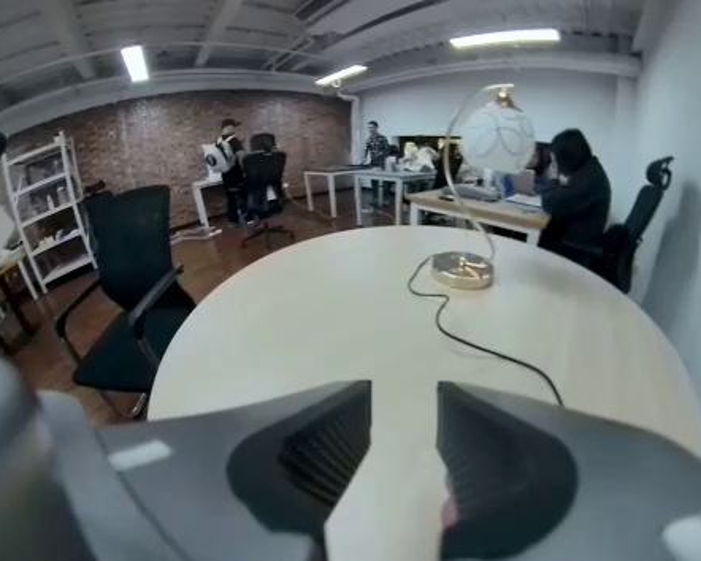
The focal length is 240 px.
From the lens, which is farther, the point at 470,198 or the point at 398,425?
the point at 470,198

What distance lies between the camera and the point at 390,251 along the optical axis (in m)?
0.66

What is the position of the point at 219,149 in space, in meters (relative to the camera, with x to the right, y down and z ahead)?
(-1.988, -1.858, 3.186)

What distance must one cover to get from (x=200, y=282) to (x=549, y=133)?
471.3cm

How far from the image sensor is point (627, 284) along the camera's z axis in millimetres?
769

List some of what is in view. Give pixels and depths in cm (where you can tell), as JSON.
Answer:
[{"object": "white shade", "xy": [495, 138], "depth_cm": 29.8}, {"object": "cord", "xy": [494, 352]}, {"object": "lamp", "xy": [462, 270], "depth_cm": 48.2}]

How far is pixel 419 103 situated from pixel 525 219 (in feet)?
13.81

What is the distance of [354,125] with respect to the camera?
16.780 feet

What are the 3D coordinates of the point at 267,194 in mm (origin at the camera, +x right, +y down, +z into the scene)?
(-950, -945, 2616)

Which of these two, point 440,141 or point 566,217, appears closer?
point 566,217

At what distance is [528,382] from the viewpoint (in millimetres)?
251

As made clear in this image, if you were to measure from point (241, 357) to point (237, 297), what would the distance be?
0.600 ft

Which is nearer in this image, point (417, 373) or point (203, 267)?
point (417, 373)

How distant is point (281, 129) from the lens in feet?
14.93

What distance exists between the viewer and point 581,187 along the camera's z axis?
0.78m

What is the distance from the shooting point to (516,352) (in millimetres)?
300

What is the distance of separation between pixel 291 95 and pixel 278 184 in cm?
321.9

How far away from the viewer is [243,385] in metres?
0.31
